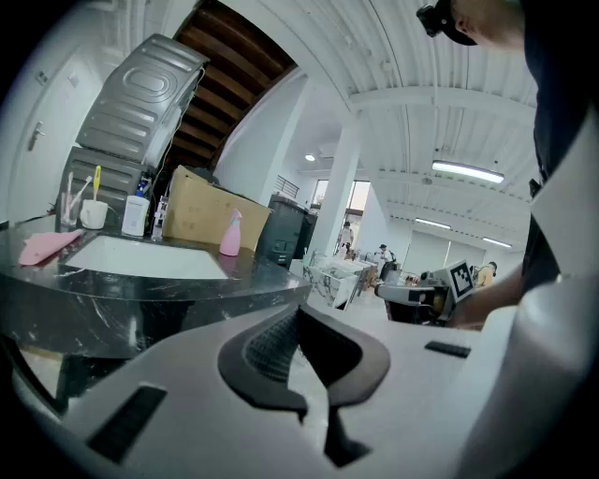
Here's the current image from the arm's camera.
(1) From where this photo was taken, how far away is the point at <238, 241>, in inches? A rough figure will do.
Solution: 24 inches
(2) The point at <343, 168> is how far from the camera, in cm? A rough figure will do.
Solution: 162 centimeters
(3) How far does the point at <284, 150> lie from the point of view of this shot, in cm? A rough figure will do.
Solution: 110 centimeters
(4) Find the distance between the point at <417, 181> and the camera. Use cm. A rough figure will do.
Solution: 240 centimeters
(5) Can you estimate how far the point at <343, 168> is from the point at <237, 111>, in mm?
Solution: 1604 millimeters
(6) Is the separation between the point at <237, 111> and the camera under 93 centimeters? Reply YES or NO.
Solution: NO
